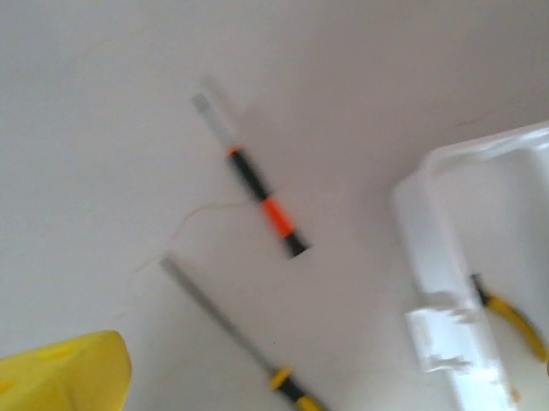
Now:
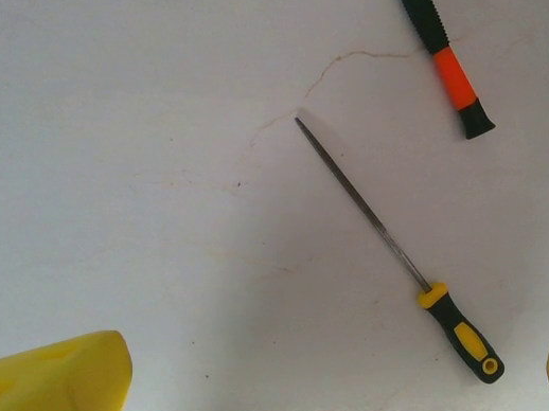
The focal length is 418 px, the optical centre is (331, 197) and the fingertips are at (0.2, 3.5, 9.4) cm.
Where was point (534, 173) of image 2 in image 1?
[346, 274]
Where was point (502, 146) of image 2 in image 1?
[320, 259]
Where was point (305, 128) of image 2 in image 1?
[173, 265]
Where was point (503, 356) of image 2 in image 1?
out of view
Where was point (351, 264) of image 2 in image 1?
[213, 363]
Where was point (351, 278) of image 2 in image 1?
[214, 374]
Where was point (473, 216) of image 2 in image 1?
[304, 313]
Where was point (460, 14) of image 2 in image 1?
[280, 170]
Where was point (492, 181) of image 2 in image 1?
[315, 285]
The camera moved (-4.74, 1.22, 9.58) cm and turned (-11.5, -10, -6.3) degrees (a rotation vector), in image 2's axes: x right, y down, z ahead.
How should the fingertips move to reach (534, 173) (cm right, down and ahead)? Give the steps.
In image 1: (346, 274)
Lens distortion: small
With the camera's turn undone = (346, 274) rotated by (11.5, 10, 6.3) degrees = (415, 195)
Parallax in x = 415 - 534 = -119 px
Pixels from centre = 415 - 331 = 84 px
Depth = (focal length * move right - pixels from centre * move ahead) / parallax = (418 * (-4.74) - 84 * 9.58) / (-119) = (-1981.32 - 804.72) / (-119) = -2786.04 / (-119) = 23.4 cm
Right of the camera = (x - centre x) * depth / focal length = (534 - 331) * 23.4 / 418 = 11.4 cm
Down from the camera = (y - centre y) * depth / focal length = (173 - 197) * 23.4 / 418 = -1.3 cm
From the fingertips = (right, down, depth) - fingertips = (11.4, -1.3, 23.4) - (0.2, 3.5, 9.4) = (11.2, -4.8, 14.0) cm
Between the fingers? no
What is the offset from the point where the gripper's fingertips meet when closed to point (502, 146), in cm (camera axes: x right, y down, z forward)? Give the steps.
In image 1: (320, 259)
Lens distortion: small
With the camera's turn undone = (320, 259) rotated by (11.5, 10, 6.3) degrees = (391, 177)
Parallax in x = 391 - 502 = -111 px
Pixels from centre = 391 - 331 = 60 px
Depth = (focal length * move right - pixels from centre * move ahead) / parallax = (418 * (-4.74) - 60 * 9.58) / (-111) = (-1981.32 - 574.8) / (-111) = -2556.12 / (-111) = 23.0 cm
Right of the camera = (x - centre x) * depth / focal length = (502 - 331) * 23.0 / 418 = 9.4 cm
Down from the camera = (y - centre y) * depth / focal length = (146 - 197) * 23.0 / 418 = -2.8 cm
From the fingertips = (right, down, depth) - fingertips = (9.4, -2.8, 23.0) - (0.2, 3.5, 9.4) = (9.2, -6.3, 13.6) cm
Between the fingers? no
